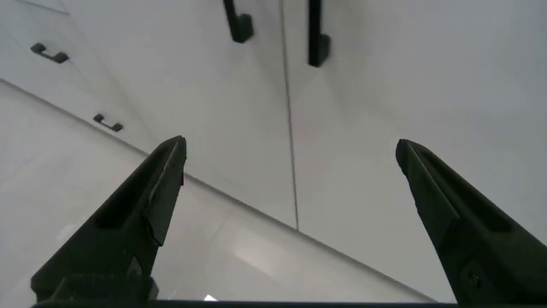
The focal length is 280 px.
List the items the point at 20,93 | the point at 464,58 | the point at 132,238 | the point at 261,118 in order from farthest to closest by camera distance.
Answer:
the point at 20,93 → the point at 261,118 → the point at 464,58 → the point at 132,238

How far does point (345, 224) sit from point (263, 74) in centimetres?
31.2

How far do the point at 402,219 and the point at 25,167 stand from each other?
1.245 meters

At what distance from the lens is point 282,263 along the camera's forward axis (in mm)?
712

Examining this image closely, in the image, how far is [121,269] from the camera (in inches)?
2.75

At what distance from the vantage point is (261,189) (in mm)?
574

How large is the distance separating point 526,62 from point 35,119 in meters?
1.504

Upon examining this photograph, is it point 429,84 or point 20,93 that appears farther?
point 20,93

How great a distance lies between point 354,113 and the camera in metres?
0.287

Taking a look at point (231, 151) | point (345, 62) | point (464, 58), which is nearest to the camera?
point (464, 58)

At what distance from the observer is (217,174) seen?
2.117 ft

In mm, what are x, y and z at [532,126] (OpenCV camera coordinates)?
(193, -19, 205)

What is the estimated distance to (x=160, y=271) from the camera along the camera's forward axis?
2.406 ft

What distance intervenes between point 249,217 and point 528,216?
24.65 inches

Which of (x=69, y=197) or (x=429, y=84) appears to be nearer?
(x=429, y=84)

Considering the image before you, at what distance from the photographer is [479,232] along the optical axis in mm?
74

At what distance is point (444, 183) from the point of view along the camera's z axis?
3.63 inches

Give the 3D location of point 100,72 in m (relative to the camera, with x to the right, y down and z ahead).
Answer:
(-0.350, -0.162, 0.562)

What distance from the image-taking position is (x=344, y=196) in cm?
42.2

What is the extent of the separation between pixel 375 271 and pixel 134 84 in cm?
67.9

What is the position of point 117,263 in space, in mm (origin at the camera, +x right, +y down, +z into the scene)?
(-38, 27, 68)

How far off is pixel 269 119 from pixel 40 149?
1103mm

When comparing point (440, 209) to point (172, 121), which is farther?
point (172, 121)
